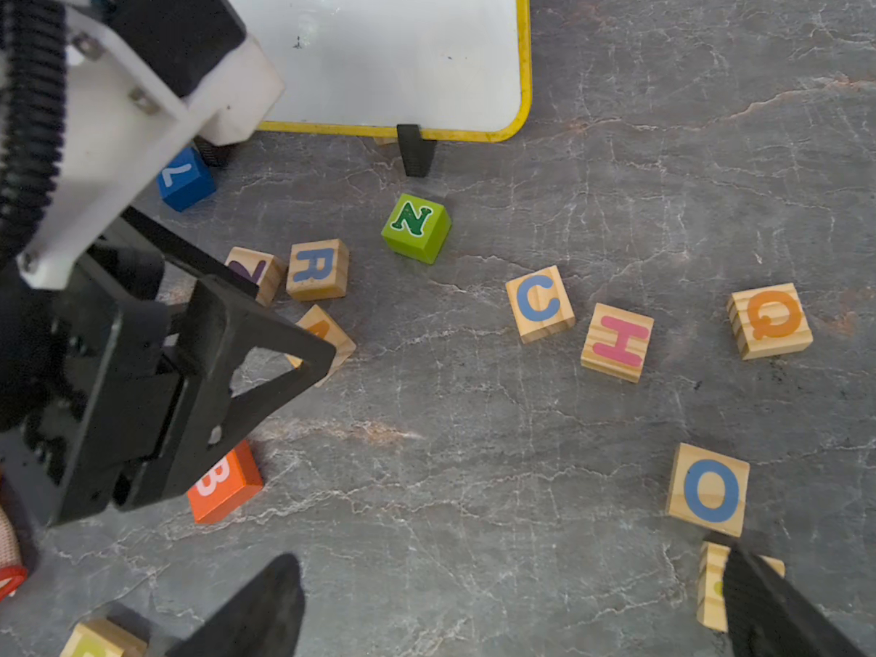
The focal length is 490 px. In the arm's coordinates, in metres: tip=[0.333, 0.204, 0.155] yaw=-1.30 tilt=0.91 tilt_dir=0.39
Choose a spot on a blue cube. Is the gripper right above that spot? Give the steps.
Blue cube: pixel (185, 180)
Spot straight below the gripper: (559, 568)
Offset right in the picture ≈ -0.233 m
Offset up in the picture ≈ 0.210 m
Picture right, in the arm's axes = (cos(yaw), sin(yaw)) = (cos(-1.30), sin(-1.30)) = (0.267, -0.964)
Picture up, in the arm's axes = (-sin(yaw), cos(yaw)) = (0.964, 0.267)
Move = offset right · picture right + offset up · picture up = -0.233 · (0.267, -0.964) + 0.210 · (0.964, 0.267) = (0.140, 0.281) m
New position = tip + move = (0.333, 0.204) + (0.140, 0.281) = (0.473, 0.485) m
Distance to move = √(0.140² + 0.281²) = 0.314 m
Lined up (within 0.02 m)? 0.314 ≥ 0.02, so no
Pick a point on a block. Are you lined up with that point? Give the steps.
Block: pixel (771, 331)
Spot straight below the gripper: (559, 568)
Offset right in the picture ≈ 0.107 m
Offset up in the picture ≈ 0.097 m
Picture right, in the arm's axes = (cos(yaw), sin(yaw)) = (cos(-1.30), sin(-1.30)) = (0.267, -0.964)
Picture up, in the arm's axes = (-sin(yaw), cos(yaw)) = (0.964, 0.267)
Move = offset right · picture right + offset up · picture up = 0.107 · (0.267, -0.964) + 0.097 · (0.964, 0.267) = (0.122, -0.077) m
New position = tip + move = (0.333, 0.204) + (0.122, -0.077) = (0.455, 0.127) m
Distance to move = √(0.122² + (-0.077)²) = 0.144 m
Lined up (within 0.02 m)? 0.144 ≥ 0.02, so no
